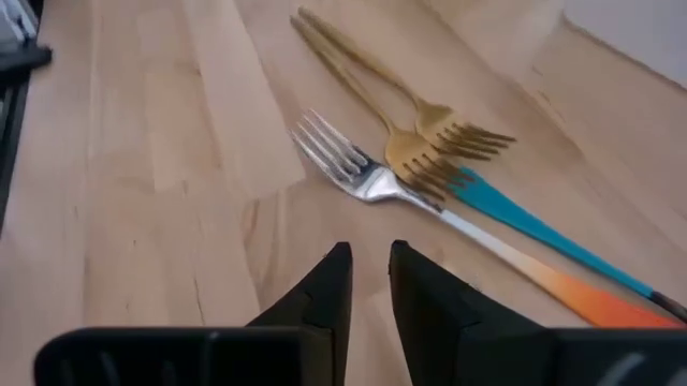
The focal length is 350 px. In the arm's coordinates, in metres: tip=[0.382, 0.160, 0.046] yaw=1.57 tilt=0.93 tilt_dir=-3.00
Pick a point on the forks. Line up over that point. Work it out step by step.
Forks: pixel (429, 150)
Going straight down, the gripper lands at: (389, 304)
Error right in the picture ≈ 0.030 m
Error up in the picture ≈ 0.084 m
Picture right, in the arm's axes = (cos(yaw), sin(yaw)) = (cos(1.57), sin(1.57)) = (0.001, 1.000)
Picture up, in the arm's axes = (-sin(yaw), cos(yaw)) = (-1.000, 0.001)
Move = error right * picture right + error up * picture up = 0.030 * (0.001, 1.000) + 0.084 * (-1.000, 0.001) = (-0.084, 0.030) m
Target = tip + move = (0.382, 0.160) + (-0.084, 0.030) = (0.298, 0.190) m
Distance to move = sqrt((-0.084)^2 + 0.030^2) = 0.089 m
Lined up before moving (within 0.02 m)? 0.089 >= 0.02, so no
